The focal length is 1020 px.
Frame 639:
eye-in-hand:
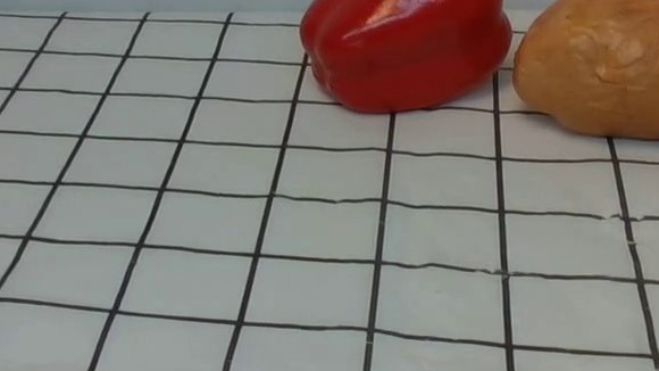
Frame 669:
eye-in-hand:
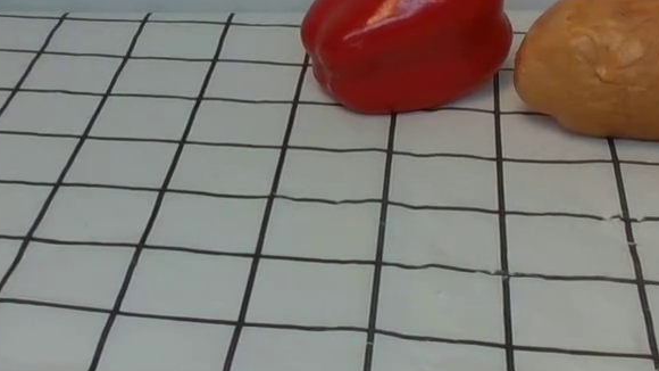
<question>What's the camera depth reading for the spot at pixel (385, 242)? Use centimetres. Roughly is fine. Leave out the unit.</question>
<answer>39</answer>
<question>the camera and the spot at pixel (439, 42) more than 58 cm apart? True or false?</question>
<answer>False</answer>
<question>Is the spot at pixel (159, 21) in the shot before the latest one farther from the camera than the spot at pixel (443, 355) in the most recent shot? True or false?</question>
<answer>True</answer>
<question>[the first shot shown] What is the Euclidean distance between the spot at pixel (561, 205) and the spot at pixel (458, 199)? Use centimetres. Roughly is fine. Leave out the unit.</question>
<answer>4</answer>
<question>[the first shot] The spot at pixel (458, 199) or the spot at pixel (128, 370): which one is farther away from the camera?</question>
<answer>spot at pixel (458, 199)</answer>
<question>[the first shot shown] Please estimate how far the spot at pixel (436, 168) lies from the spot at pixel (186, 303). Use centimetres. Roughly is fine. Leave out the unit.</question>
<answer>13</answer>
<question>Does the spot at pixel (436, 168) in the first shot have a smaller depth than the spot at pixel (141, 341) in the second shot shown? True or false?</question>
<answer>False</answer>
